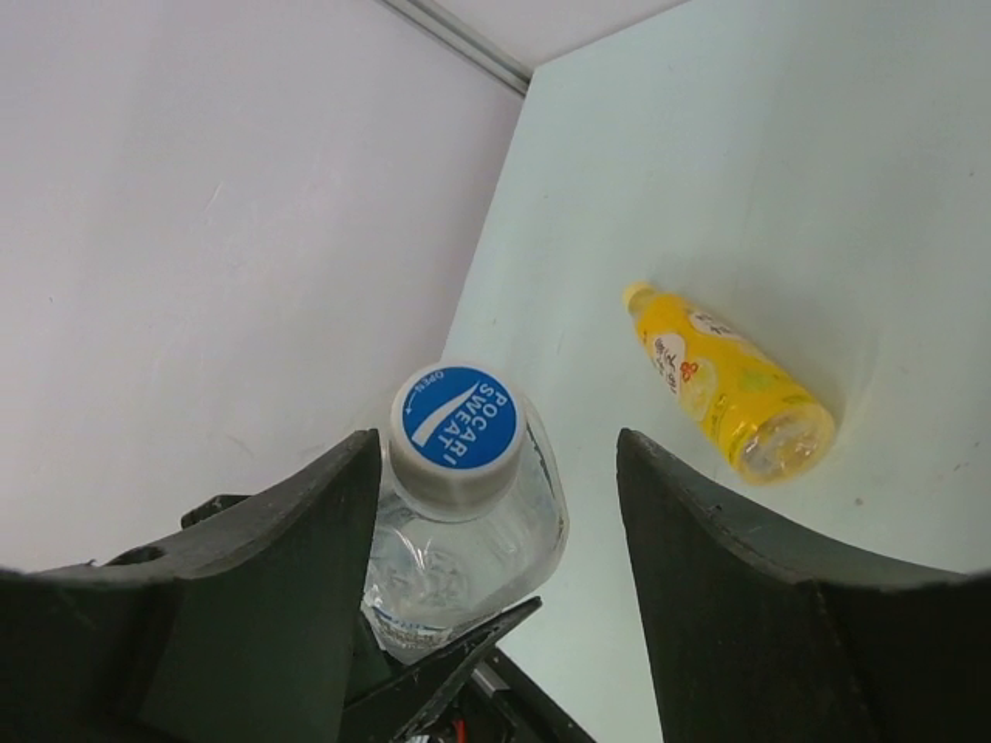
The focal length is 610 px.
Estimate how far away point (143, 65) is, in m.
0.659
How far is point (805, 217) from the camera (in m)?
0.458
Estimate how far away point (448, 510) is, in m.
0.135
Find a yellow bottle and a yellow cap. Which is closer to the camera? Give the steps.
Yellow bottle: pixel (762, 418), depth ≈ 36.8 cm
Yellow cap: pixel (641, 290), depth ≈ 53.4 cm
Depths: 36.8 < 53.4
Closer: yellow bottle
